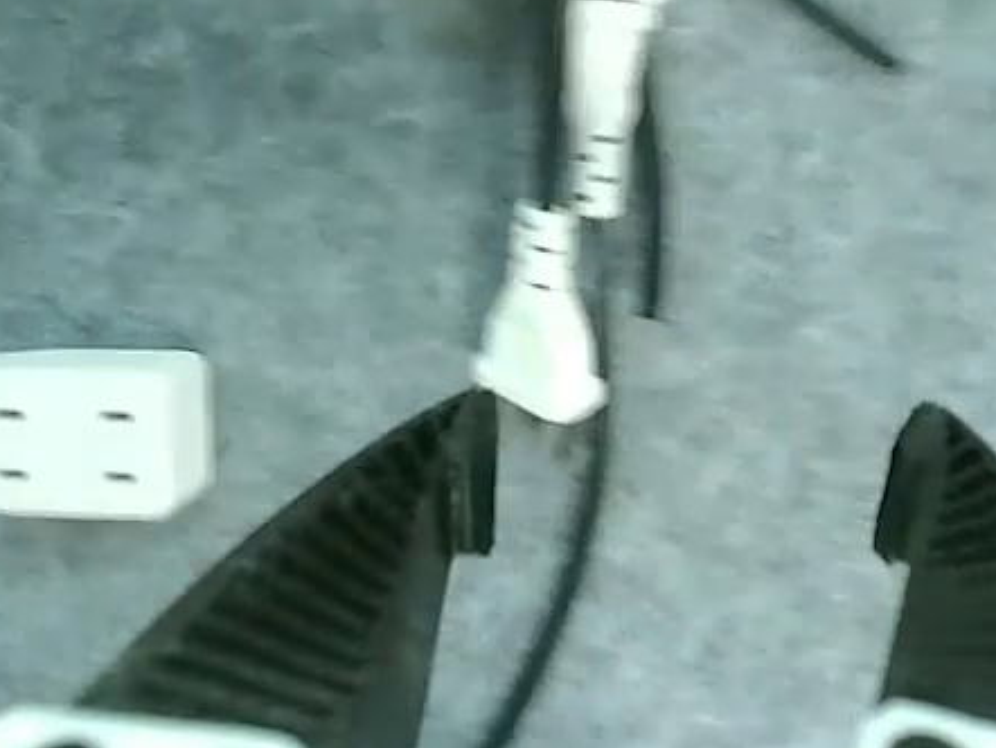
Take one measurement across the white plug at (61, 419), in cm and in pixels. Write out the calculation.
Real size ≈ 3.2 cm
Opposite edges: (61, 350), (61, 517)
Size in pixels = 517 − 350 = 167 px
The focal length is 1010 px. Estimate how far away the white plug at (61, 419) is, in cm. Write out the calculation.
Depth = focal length × real size / size in pixels = 1010 × 3.2 / 167 = 19.4 cm
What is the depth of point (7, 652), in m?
0.216
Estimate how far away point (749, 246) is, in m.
0.199
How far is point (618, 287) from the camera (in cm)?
20.1
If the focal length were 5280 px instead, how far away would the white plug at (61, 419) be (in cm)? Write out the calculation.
Depth = focal length × real size / size in pixels = 5280 × 3.2 / 167 = 101.2 cm
